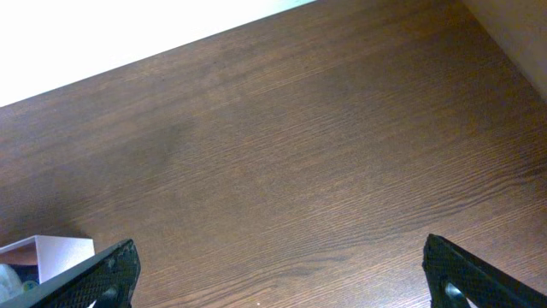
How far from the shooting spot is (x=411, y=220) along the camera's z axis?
369 mm

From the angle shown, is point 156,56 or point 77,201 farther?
point 156,56

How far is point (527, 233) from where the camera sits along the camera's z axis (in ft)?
1.169

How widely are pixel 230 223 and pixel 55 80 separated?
0.386 m

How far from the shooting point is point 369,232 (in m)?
0.368

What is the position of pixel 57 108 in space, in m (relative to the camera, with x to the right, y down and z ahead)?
(-0.358, -0.075, 0.461)

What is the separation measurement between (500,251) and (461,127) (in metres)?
0.174

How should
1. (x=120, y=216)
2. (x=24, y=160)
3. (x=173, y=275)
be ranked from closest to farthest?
1. (x=173, y=275)
2. (x=120, y=216)
3. (x=24, y=160)

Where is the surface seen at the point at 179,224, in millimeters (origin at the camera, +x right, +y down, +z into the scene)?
(-127, 99, 385)

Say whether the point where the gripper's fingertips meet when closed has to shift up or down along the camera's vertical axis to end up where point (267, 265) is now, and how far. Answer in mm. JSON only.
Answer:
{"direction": "down", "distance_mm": 112}

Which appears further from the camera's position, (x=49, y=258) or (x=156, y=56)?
(x=156, y=56)

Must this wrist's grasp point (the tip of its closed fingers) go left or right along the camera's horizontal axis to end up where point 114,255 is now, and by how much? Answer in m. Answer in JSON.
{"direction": "left", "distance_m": 0.046}

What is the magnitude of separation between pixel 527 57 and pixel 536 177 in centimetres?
19.0

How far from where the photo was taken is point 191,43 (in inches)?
19.36

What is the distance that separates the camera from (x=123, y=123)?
444 mm

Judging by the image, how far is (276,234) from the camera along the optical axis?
1.224 ft

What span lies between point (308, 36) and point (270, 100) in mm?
142

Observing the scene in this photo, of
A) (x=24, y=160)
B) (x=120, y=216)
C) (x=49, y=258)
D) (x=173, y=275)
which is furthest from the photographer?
(x=24, y=160)

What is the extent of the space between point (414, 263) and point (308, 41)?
0.375m

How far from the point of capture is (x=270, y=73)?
0.461 meters

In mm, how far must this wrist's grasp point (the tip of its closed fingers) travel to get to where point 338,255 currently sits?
296

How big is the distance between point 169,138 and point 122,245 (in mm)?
367

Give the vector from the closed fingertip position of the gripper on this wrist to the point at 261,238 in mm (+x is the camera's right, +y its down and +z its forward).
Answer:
(-12, 80, 278)

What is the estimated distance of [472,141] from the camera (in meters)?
0.402

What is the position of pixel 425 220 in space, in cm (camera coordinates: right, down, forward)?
(20.6, 9.0, 36.9)

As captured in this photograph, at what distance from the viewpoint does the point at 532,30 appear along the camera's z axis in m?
0.412
